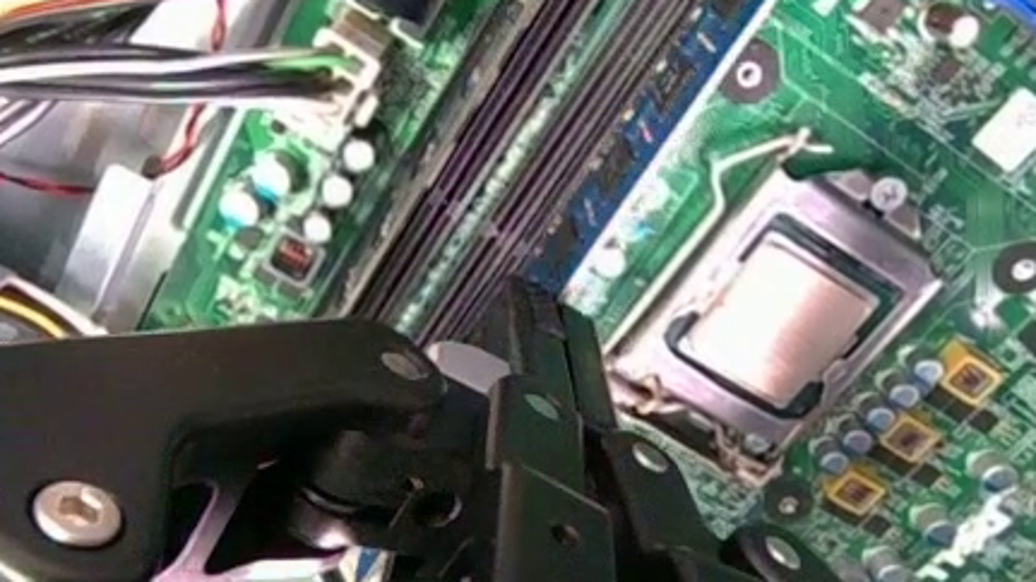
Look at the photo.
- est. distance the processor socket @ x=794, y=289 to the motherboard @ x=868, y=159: 0.03 m
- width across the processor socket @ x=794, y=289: 0.06 m
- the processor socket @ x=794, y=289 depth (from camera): 0.20 m
